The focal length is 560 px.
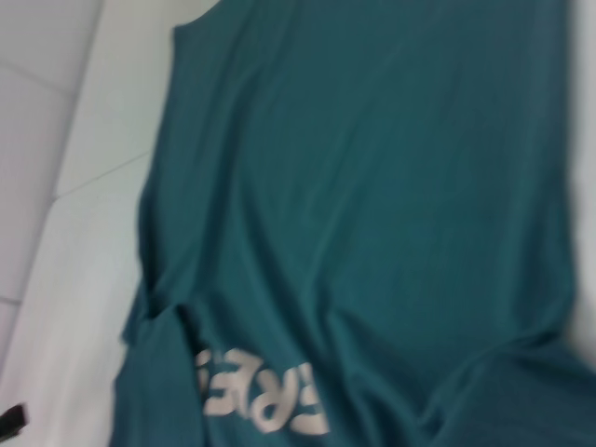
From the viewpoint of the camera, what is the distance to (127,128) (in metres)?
0.82

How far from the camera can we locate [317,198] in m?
0.46

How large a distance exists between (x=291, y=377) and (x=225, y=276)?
0.437 ft

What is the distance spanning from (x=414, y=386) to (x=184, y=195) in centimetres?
37.3

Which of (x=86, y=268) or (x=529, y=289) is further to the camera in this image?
(x=86, y=268)

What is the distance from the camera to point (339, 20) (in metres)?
0.52

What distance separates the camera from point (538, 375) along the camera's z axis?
28.4cm

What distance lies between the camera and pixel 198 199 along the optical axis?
0.59 meters

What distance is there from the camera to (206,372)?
0.49 meters

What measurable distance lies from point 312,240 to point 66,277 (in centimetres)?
50.1

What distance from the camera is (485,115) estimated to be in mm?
365

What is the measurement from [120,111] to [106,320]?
0.35m

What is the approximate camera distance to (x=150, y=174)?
68.3 cm

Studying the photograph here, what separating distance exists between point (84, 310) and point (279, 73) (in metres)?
0.40

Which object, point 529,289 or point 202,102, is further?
point 202,102

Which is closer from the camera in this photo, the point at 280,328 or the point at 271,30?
the point at 280,328

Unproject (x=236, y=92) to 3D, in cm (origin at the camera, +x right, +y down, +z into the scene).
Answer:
(-7.1, -14.1, 59.7)

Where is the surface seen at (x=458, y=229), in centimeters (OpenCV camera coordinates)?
(9.6, 0.2, 34.8)

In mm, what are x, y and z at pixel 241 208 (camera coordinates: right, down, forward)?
(-58, -17, 526)

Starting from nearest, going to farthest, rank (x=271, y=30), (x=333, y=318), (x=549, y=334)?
(x=549, y=334)
(x=333, y=318)
(x=271, y=30)

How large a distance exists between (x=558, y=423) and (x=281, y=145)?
0.33 meters

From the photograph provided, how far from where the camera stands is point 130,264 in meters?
0.67

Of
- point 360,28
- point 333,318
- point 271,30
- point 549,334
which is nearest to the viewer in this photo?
point 549,334
